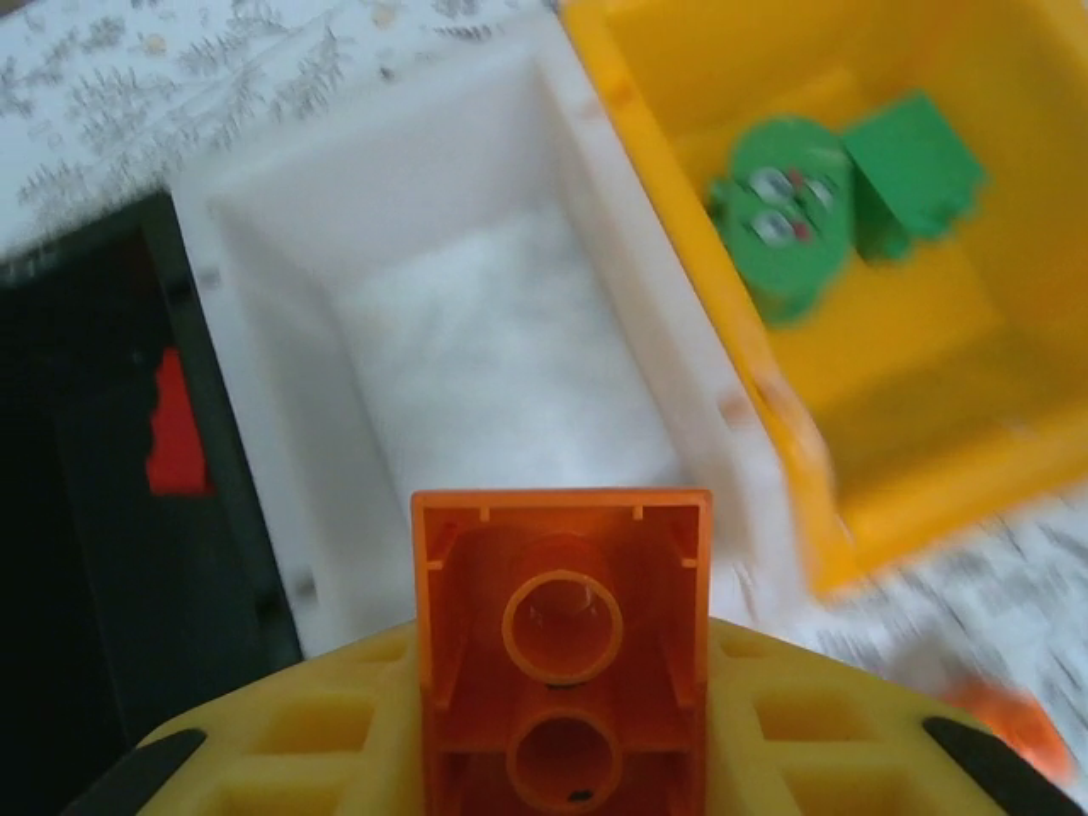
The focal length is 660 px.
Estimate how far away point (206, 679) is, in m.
0.233
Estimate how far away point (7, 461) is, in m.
0.233
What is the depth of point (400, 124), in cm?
18.9
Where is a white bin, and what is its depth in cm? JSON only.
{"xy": [447, 298], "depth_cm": 25.3}
